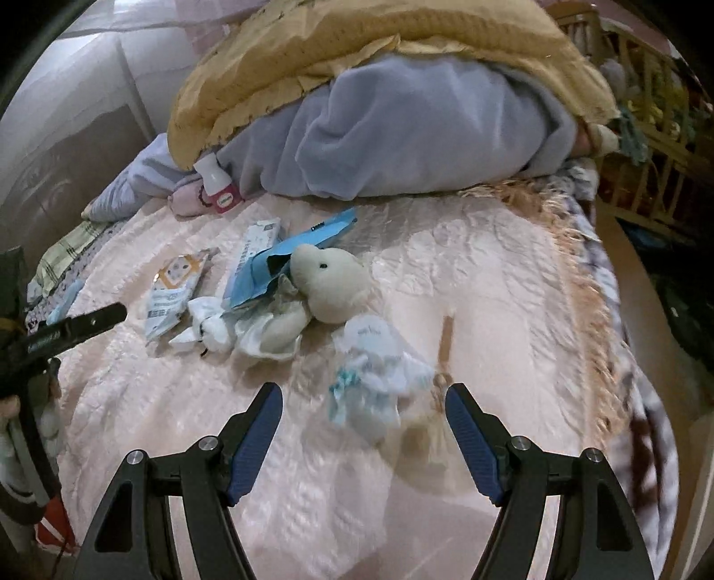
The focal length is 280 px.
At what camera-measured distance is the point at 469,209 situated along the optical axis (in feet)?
0.713

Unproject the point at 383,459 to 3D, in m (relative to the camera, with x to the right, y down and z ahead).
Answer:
(0.012, 0.073, 0.127)

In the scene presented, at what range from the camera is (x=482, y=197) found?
0.219 m

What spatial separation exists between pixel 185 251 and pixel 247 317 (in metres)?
0.279

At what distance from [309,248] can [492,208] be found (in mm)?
160

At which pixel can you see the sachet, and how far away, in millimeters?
[174, 290], 260 millimeters

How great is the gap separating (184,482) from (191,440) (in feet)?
0.477

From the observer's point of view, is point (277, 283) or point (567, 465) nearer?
point (567, 465)

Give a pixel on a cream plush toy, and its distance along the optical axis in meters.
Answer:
[330, 286], 0.166 meters

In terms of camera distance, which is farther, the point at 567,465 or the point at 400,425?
the point at 400,425

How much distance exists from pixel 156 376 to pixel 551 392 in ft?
1.064

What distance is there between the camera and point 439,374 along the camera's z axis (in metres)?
0.148

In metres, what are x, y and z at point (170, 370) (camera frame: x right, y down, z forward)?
(-0.184, 0.053, 0.218)

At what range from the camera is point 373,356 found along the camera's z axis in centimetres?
13.8

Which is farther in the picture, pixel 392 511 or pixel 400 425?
pixel 400 425

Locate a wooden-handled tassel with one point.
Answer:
(446, 348)

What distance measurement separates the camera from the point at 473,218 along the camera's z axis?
0.687 feet

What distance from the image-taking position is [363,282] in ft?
0.577

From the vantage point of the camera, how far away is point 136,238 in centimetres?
47.9

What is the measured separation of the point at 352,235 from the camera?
0.256m
